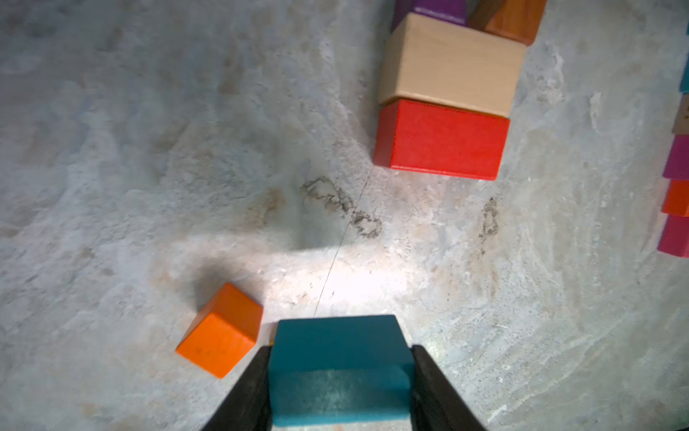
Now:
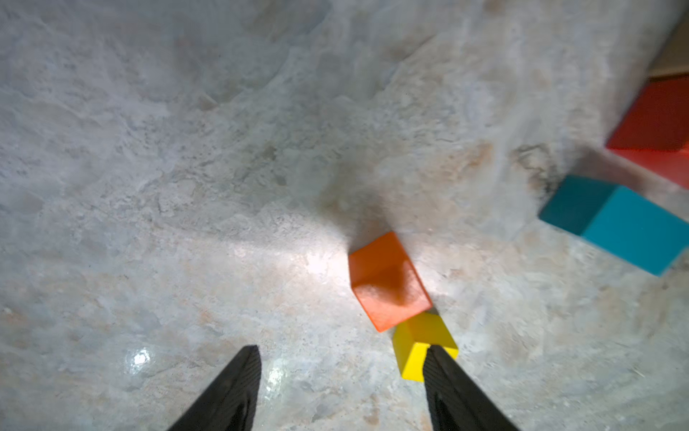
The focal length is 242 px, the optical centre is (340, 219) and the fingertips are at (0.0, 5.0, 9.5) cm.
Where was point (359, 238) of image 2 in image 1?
[200, 297]
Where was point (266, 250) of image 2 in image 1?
[121, 333]
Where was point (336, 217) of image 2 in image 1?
[171, 286]
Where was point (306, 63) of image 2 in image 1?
[88, 174]
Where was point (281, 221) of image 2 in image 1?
[123, 305]
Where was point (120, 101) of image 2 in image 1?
out of view
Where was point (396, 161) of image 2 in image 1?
[204, 225]
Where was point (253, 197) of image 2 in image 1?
[88, 292]
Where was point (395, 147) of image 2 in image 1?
[198, 215]
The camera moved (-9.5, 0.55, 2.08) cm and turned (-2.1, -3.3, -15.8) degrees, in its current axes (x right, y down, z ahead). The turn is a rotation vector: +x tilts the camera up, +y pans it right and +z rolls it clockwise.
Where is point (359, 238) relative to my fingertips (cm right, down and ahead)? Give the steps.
Same point in image 1: (200, 297)
Lens distortion: small
Without the rotation = (200, 297) rotated by (2.1, 3.3, 15.8) degrees = (205, 248)
Parallax in x = 205 - 359 = -154 px
Pixels from centre = 205 - 340 = -135 px
Depth = (focal length * move right - pixels from centre * move ahead) / parallax = (242 * (-9.5) - (-135) * 2.08) / (-154) = (-2299 - (-280.8)) / (-154) = -2018.2 / (-154) = 13.1 cm
Right of the camera = (x - centre x) * depth / focal length = (359 - 340) * 13.1 / 242 = 1.0 cm
Down from the camera = (y - centre y) * depth / focal length = (238 - 219) * 13.1 / 242 = 1.0 cm
Offset = (right, down, depth) - fingertips = (1.0, 1.0, 13.1) - (0.0, 5.0, 9.5) = (1.0, -4.0, 3.6) cm
Would the fingertips close on that exact spot? no
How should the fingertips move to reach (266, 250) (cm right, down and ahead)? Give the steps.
Same point in image 1: (121, 333)
Lens distortion: small
Without the rotation = (121, 333) rotated by (2.1, 3.3, 15.8) degrees = (128, 259)
Parallax in x = 128 - 266 = -138 px
Pixels from centre = 128 - 340 = -212 px
Depth = (focal length * move right - pixels from centre * move ahead) / parallax = (242 * (-9.5) - (-212) * 2.08) / (-138) = (-2299 - (-440.96)) / (-138) = -1858.04 / (-138) = 13.5 cm
Right of the camera = (x - centre x) * depth / focal length = (266 - 340) * 13.5 / 242 = -4.1 cm
Down from the camera = (y - centre y) * depth / focal length = (250 - 219) * 13.5 / 242 = 1.7 cm
Offset = (right, down, depth) - fingertips = (-4.1, 1.7, 13.5) - (0.0, 5.0, 9.5) = (-4.1, -3.3, 4.0) cm
Would the fingertips close on that exact spot? no
